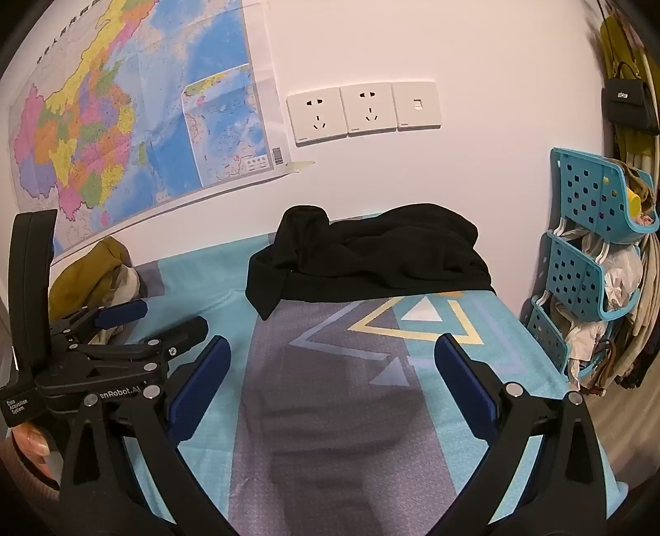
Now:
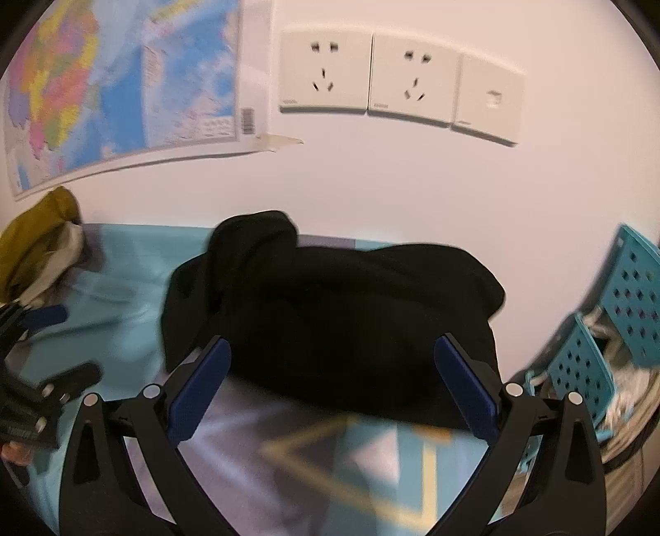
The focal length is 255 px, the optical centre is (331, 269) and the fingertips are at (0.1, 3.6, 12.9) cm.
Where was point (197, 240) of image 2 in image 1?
[253, 245]
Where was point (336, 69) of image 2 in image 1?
[324, 113]
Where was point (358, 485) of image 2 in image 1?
[418, 328]
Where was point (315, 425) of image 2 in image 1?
[377, 306]
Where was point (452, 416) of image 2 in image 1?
[458, 282]
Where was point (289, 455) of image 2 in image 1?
[368, 325]
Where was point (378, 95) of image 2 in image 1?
[352, 123]
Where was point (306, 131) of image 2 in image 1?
[316, 154]
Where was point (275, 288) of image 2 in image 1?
[329, 240]
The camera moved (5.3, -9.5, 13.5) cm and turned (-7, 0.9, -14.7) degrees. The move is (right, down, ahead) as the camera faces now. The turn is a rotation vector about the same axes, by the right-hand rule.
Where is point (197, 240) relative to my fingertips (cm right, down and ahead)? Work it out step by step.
Same point in image 1: (253, 245)
Lens distortion: too large to triangulate
Depth by eye ≈ 27.5 cm
Right of the camera ≈ -16.0 cm
Down from the camera ≈ -3.4 cm
From the fingertips = (right, down, depth) - fingertips = (-16.0, -3.4, 27.5) - (0.1, 3.6, 12.9) = (-16.1, -7.0, 14.6) cm
Between the fingers? no
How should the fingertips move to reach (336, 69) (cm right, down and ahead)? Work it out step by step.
Same point in image 1: (324, 113)
Lens distortion: too large to triangulate
Depth by eye ≈ 20.8 cm
Right of the camera ≈ 0.6 cm
Down from the camera ≈ -21.2 cm
From the fingertips = (right, down, depth) - fingertips = (0.6, -21.2, 20.8) - (0.1, 3.6, 12.9) = (0.5, -24.8, 7.9) cm
Between the fingers? no
